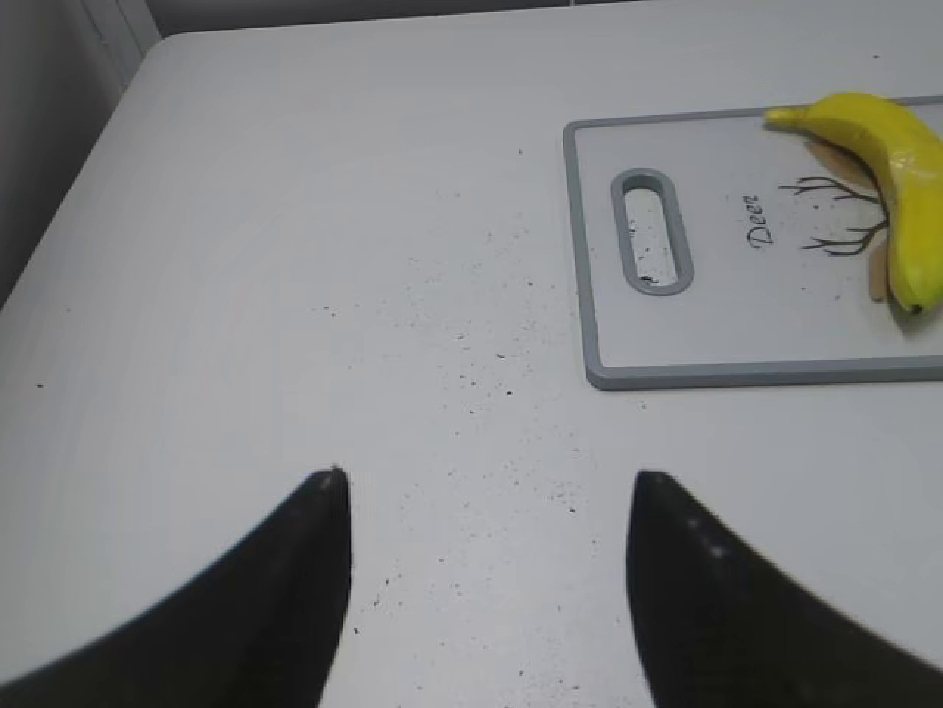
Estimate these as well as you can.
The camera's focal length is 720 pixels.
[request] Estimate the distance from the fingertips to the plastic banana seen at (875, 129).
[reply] 43.3cm
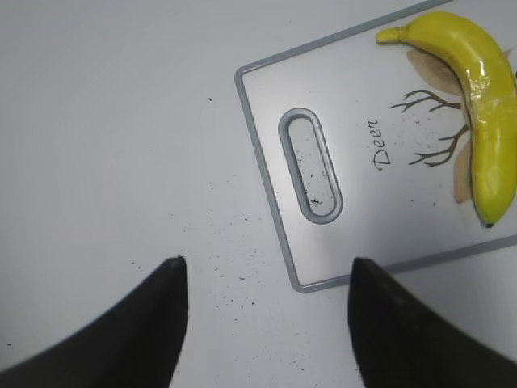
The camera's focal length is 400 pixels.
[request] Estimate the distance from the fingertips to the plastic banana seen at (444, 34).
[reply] 29.2cm
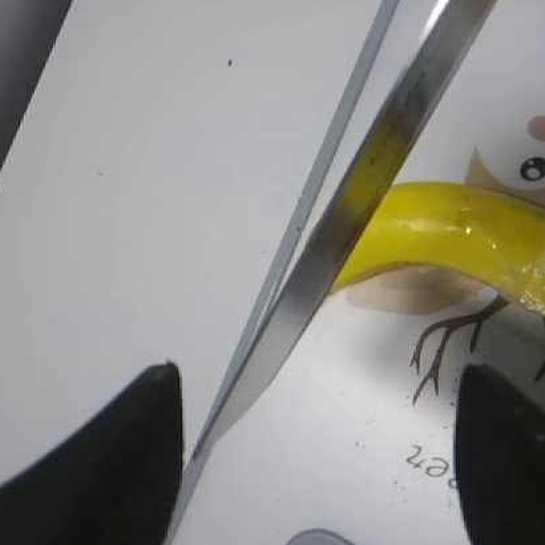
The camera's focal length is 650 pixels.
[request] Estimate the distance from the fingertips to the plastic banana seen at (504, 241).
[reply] 13.9cm
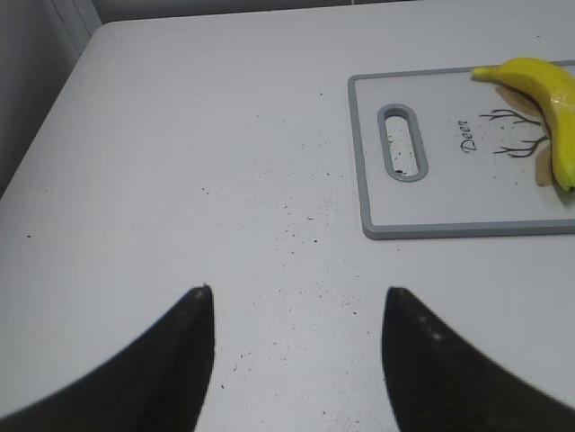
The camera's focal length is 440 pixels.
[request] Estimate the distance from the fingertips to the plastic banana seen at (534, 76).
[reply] 43.9cm
